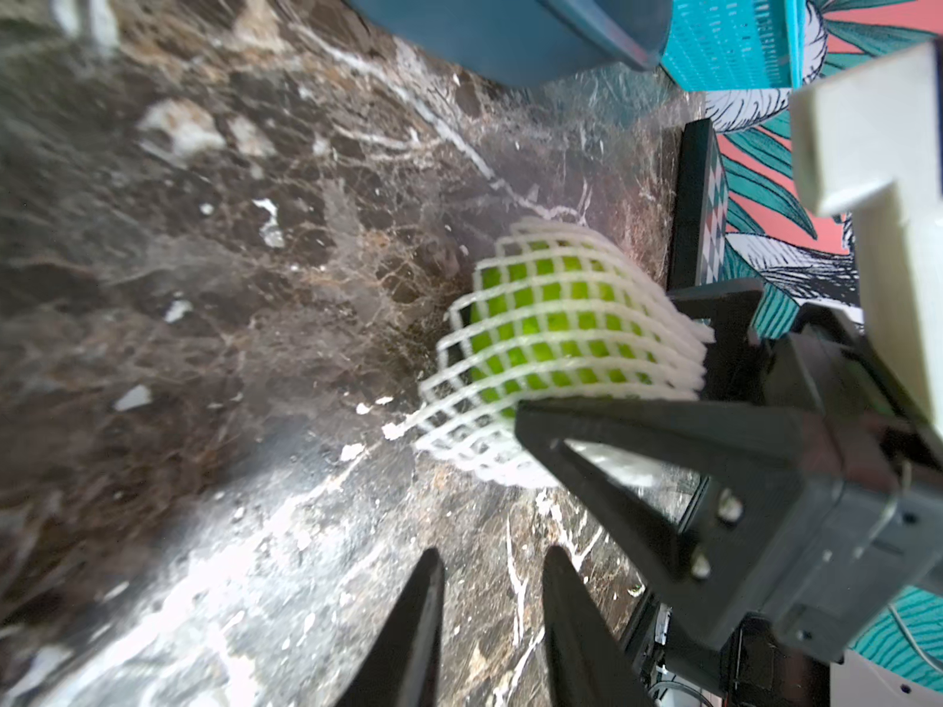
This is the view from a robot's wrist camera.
Query: From the wrist camera view, how far is the blue perforated basket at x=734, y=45 from the fingertips?
Result: 38.6 centimetres.
